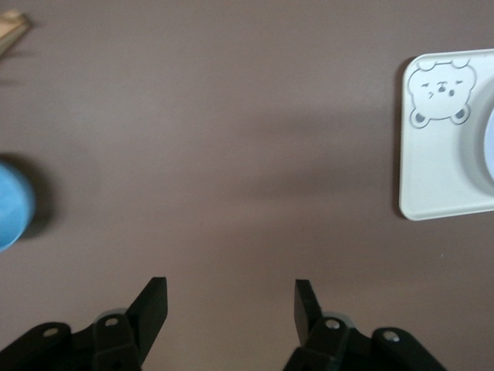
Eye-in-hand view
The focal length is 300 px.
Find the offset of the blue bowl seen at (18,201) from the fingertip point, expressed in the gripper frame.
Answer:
The blue bowl seen at (18,201) is 32.7 cm left, 2.1 cm up and 26.9 cm forward.
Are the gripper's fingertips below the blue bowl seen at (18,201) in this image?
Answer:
Yes.
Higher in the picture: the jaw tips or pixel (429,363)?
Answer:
The jaw tips are higher in the picture.
